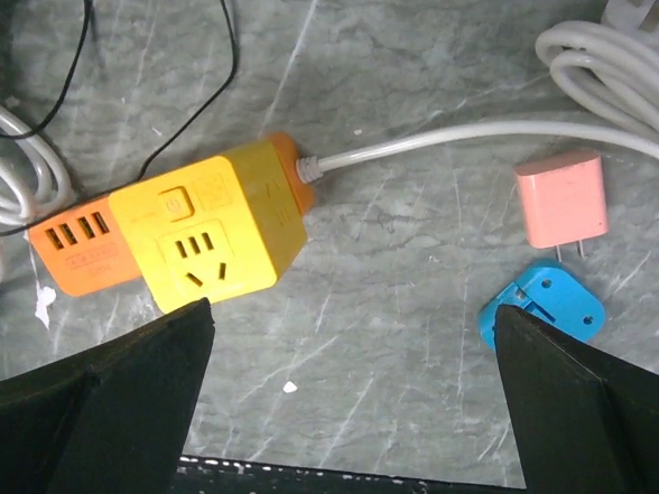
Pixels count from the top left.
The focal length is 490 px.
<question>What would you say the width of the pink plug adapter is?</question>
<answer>4.1 centimetres</answer>
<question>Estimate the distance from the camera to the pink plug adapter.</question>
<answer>24.9 centimetres</answer>
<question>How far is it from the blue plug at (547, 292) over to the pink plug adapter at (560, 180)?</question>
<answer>7.0 centimetres</answer>
